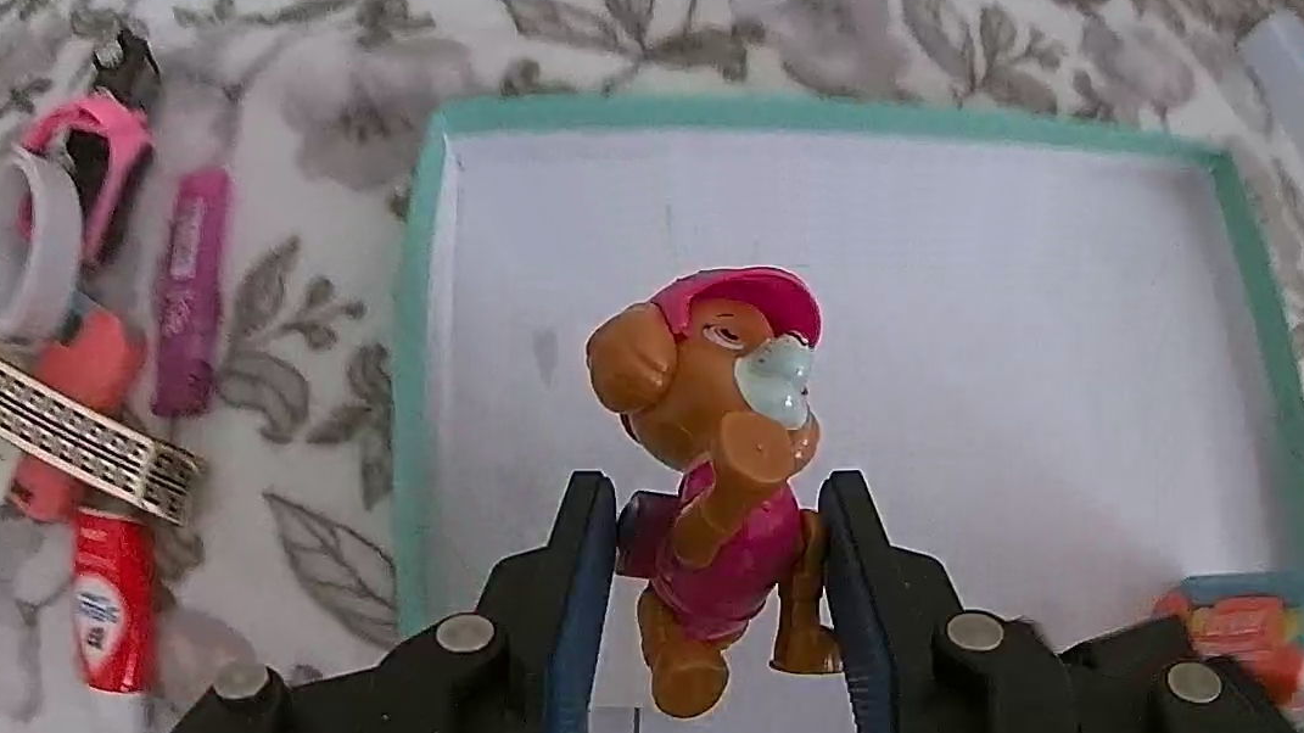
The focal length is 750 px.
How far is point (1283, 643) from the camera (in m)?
0.162
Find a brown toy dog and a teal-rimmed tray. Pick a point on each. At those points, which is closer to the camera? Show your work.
Brown toy dog: pixel (714, 417), depth ≈ 11.2 cm
Teal-rimmed tray: pixel (415, 343), depth ≈ 17.6 cm
Depths: 11.2 < 17.6
Answer: brown toy dog
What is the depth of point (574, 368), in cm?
20.5
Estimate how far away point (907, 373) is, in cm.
21.8
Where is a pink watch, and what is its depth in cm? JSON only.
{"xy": [93, 161], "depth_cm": 18.0}
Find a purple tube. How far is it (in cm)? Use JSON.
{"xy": [190, 307], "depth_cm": 18.5}
